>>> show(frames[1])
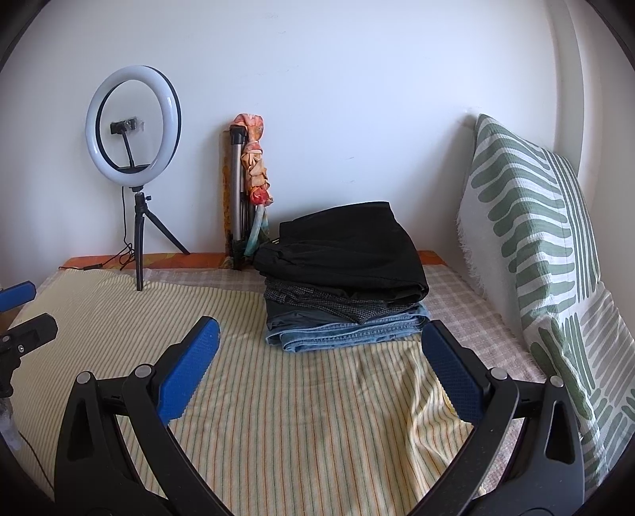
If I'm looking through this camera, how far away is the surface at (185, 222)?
About 528 mm
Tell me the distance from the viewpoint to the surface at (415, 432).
About 213 mm
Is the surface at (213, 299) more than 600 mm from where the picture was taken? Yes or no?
No
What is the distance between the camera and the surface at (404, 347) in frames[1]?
About 346 mm
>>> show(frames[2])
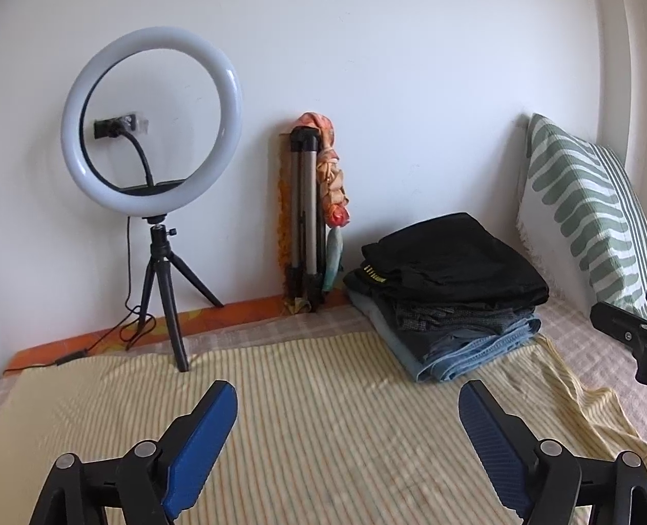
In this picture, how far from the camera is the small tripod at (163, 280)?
About 413 mm
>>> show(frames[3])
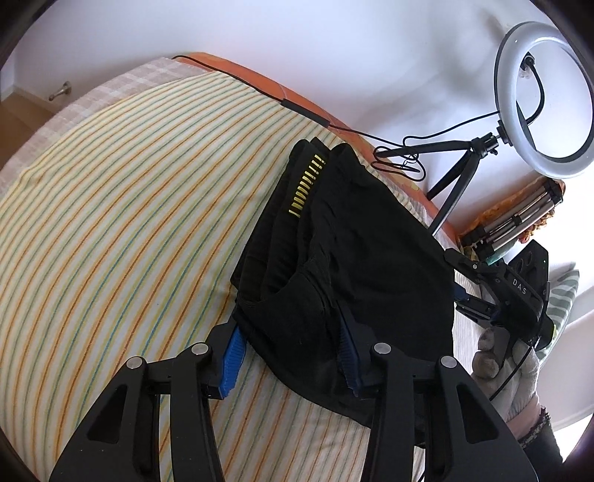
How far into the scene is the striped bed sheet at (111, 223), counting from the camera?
About 102 mm
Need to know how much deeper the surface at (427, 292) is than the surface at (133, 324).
About 91 mm
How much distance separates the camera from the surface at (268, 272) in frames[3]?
About 125 mm
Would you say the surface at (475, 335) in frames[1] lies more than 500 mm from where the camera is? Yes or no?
No
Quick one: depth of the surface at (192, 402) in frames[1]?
About 237 mm
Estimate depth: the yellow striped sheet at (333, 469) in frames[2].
About 260 mm
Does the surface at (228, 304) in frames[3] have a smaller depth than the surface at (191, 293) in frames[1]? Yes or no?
Yes
